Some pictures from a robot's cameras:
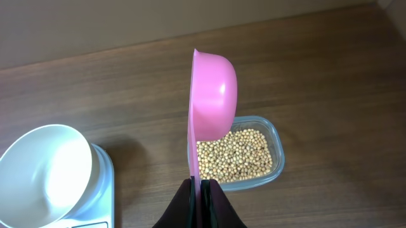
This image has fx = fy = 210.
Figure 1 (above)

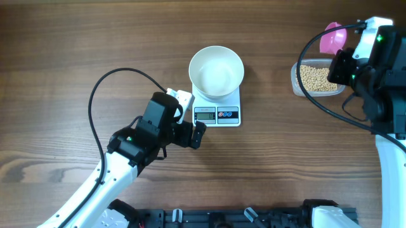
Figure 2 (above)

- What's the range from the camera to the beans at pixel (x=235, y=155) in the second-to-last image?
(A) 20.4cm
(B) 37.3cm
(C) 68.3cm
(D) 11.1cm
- (B) 37.3cm
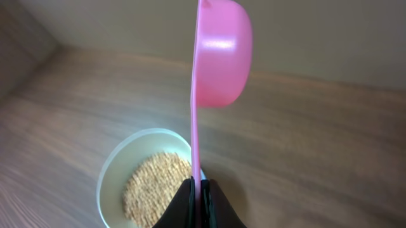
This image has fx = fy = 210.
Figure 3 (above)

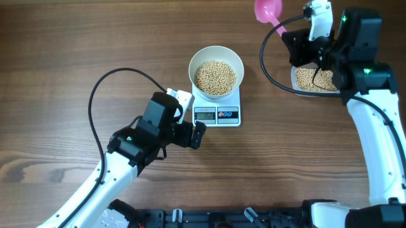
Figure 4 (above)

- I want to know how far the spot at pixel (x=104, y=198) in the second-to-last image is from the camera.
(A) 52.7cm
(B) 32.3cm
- (B) 32.3cm
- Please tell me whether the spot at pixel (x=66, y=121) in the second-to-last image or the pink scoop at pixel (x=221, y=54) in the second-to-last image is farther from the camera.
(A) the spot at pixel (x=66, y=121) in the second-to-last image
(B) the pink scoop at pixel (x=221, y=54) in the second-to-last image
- (A) the spot at pixel (x=66, y=121) in the second-to-last image
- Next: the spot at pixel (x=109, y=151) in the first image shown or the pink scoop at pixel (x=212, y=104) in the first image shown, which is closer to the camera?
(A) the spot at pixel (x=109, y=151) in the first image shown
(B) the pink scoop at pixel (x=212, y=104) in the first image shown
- (B) the pink scoop at pixel (x=212, y=104) in the first image shown
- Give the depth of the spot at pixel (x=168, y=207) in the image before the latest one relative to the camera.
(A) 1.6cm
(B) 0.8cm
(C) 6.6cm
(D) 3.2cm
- (C) 6.6cm
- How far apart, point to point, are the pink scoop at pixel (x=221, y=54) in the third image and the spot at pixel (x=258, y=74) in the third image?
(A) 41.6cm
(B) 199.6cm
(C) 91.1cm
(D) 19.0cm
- (A) 41.6cm
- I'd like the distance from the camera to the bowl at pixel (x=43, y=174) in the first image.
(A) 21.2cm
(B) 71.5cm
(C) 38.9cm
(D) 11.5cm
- (C) 38.9cm
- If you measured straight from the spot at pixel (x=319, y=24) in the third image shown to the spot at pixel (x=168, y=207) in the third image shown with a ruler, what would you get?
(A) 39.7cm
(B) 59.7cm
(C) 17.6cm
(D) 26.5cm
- (A) 39.7cm
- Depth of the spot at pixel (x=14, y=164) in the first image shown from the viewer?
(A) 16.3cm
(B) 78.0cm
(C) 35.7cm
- (C) 35.7cm
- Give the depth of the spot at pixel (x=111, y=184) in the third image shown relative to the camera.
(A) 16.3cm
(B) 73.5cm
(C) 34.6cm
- (C) 34.6cm
